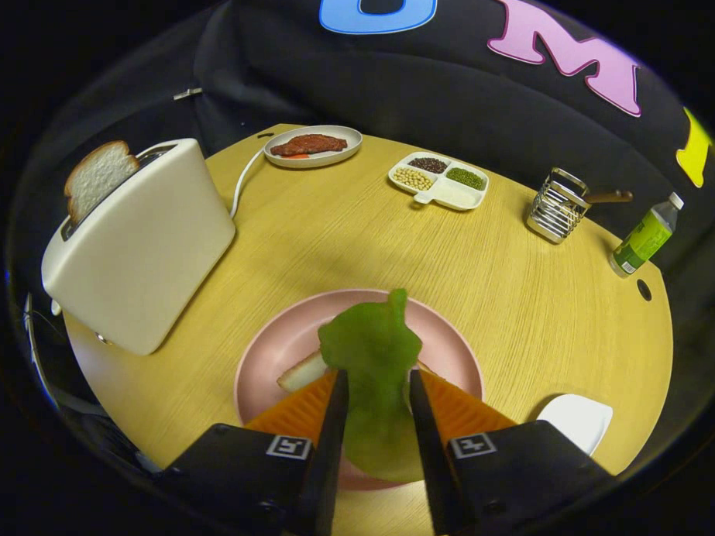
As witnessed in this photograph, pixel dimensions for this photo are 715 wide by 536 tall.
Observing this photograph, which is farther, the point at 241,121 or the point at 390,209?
the point at 241,121

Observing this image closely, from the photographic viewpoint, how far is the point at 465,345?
7.20 inches

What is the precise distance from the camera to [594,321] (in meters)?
0.218

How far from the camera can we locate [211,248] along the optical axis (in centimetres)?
25.3

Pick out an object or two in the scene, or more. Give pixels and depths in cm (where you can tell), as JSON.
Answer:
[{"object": "bench", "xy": [314, 241], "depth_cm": 29.9}, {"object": "rack", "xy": [558, 211], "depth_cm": 28.4}, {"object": "bread", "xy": [302, 372], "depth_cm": 17.4}, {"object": "leafy greens", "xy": [372, 356]}, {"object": "pink plate", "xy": [267, 356], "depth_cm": 18.6}, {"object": "round pale wooden table", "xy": [360, 241], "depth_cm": 30.0}]

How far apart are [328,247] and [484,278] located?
0.185m

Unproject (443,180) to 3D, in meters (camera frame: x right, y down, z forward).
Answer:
(0.138, -0.166, 0.378)

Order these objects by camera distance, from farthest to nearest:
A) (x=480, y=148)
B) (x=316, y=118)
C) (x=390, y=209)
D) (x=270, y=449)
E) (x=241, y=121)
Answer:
(x=241, y=121) > (x=316, y=118) > (x=480, y=148) > (x=390, y=209) > (x=270, y=449)

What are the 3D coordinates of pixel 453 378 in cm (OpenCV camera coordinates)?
(7.7, 10.5, 18.0)

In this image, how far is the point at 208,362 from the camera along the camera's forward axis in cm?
19.2

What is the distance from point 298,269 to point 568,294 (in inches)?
13.44

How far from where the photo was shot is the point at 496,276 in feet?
0.878

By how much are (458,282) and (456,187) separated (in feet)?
0.674

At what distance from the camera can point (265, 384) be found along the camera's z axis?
0.174 meters

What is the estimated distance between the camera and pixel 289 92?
0.559m

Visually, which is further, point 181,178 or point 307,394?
point 181,178

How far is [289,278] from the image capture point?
26.1cm

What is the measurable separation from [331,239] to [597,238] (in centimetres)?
51.7
